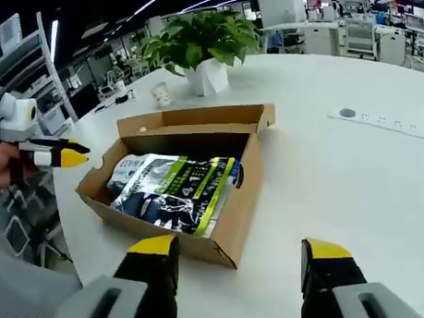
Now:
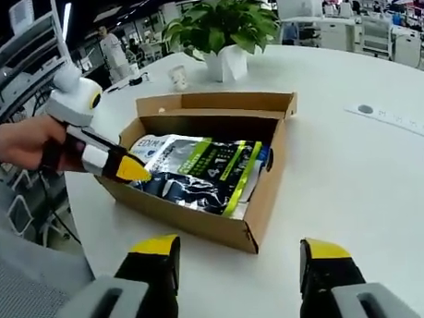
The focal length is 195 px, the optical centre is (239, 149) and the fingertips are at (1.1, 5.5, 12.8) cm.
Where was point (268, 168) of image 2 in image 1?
[238, 185]
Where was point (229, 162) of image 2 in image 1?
[203, 180]
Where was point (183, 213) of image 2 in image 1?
[159, 232]
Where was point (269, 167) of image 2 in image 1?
[239, 184]
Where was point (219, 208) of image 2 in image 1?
[191, 226]
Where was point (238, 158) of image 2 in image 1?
[212, 175]
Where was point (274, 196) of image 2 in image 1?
[252, 210]
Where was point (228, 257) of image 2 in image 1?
[208, 273]
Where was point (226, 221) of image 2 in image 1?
[198, 239]
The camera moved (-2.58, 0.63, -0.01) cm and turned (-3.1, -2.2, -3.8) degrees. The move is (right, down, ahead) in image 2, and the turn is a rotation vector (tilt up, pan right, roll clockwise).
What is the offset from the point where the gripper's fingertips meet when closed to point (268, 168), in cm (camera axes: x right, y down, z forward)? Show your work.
In image 1: (238, 185)
Lens distortion: small
Corrected for the turn = (238, 185) rotated by (3.1, 2.2, 3.8) degrees = (243, 174)
Parallax in x = 243 - 268 = -25 px
Pixels from centre = 243 - 239 = 4 px
Depth = (focal length · move right - pixels from centre · move ahead) / parallax = (195 · (-2.58) - 4 · (-0.01)) / (-25) = (-503.1 - (-0.04)) / (-25) = -503.06 / (-25) = 20.1 cm
Right of the camera = (x - centre x) · depth / focal length = (268 - 239) · 20.1 / 195 = 3.0 cm
Down from the camera = (y - centre y) · depth / focal length = (168 - 149) · 20.1 / 195 = 2.0 cm
From the fingertips = (right, down, depth) - fingertips = (3.0, 2.0, 20.1) - (1.1, 5.5, 12.8) = (1.9, -3.5, 7.3) cm
Is that point where the fingertips would close? no
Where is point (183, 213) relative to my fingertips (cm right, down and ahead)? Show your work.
In image 1: (159, 232)
Lens distortion: too large to triangulate
Depth ≈ 19.8 cm
Right of the camera ≈ -6.1 cm
Down from the camera ≈ 7.0 cm
From the fingertips = (right, down, depth) - fingertips = (-6.1, 7.0, 19.8) - (1.1, 5.5, 12.8) = (-7.2, 1.5, 7.0) cm
Is that point where the fingertips would close? no
